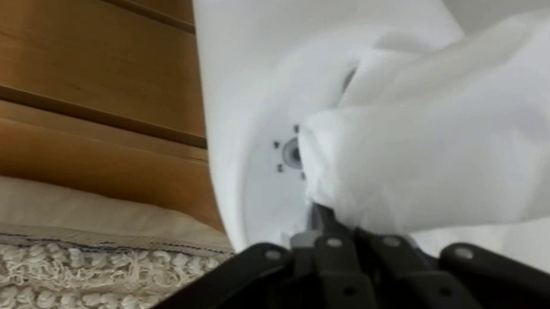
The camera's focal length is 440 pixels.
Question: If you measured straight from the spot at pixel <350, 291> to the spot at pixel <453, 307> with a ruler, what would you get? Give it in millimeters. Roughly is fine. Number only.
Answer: 21

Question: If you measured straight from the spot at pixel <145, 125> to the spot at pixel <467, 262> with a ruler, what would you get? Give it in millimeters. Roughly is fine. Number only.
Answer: 391

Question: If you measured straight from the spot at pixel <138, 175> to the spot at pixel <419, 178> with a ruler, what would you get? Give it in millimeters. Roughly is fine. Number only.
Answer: 346

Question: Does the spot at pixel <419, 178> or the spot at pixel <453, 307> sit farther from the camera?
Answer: spot at pixel <419, 178>

